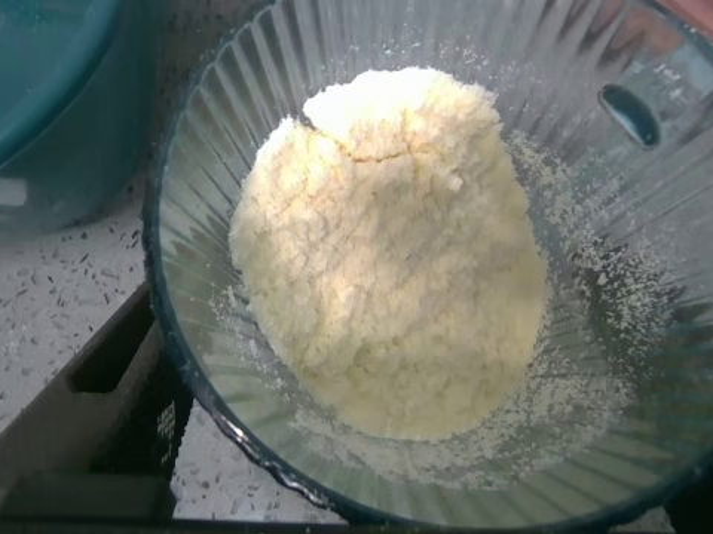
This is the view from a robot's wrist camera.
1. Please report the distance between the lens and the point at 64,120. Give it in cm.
~10 cm
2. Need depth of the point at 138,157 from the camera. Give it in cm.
~17 cm
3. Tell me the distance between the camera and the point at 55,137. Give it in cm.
~10 cm
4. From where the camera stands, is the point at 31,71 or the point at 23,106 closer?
the point at 23,106
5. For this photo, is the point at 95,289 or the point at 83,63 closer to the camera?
the point at 83,63
